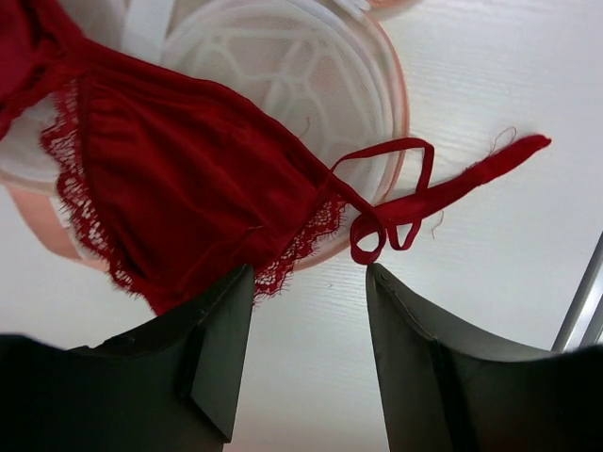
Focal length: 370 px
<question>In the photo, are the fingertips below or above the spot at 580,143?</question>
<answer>below</answer>
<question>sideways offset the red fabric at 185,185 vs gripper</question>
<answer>left: 7.4 cm</answer>
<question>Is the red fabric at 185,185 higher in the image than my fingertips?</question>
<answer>yes</answer>
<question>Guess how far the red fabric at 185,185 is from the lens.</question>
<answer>21.8 cm</answer>
